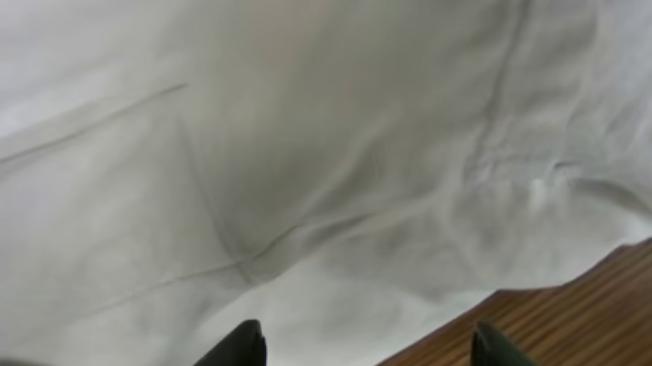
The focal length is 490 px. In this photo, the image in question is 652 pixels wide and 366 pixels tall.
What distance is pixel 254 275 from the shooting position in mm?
134

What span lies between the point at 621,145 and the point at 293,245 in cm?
9.5

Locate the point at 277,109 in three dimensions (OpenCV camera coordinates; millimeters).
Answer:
(-12, -18, 121)

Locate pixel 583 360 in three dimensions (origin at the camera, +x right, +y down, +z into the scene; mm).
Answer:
(107, 74, 192)

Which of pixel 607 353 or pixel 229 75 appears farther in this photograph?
pixel 607 353

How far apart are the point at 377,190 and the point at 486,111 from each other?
0.113 ft

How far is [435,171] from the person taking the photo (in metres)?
0.124

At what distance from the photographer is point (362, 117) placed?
120 mm

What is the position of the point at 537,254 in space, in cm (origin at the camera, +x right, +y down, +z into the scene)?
(6.3, 2.1, 13.9)

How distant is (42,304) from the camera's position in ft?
0.388

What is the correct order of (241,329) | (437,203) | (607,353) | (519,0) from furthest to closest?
(607,353), (437,203), (519,0), (241,329)

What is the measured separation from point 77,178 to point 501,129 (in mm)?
104

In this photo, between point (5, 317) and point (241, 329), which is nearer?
point (241, 329)

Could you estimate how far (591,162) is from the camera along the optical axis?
133 millimetres

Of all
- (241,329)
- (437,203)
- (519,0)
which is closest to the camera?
(241,329)

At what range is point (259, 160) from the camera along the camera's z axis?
125mm

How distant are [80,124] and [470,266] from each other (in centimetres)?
10.6

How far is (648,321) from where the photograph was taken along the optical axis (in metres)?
0.198

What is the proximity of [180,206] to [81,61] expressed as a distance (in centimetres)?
4.0

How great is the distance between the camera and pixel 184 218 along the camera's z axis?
0.413 ft

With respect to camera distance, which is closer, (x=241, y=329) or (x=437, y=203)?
(x=241, y=329)

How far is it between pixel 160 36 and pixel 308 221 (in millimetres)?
56

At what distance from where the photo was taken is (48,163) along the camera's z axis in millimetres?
114
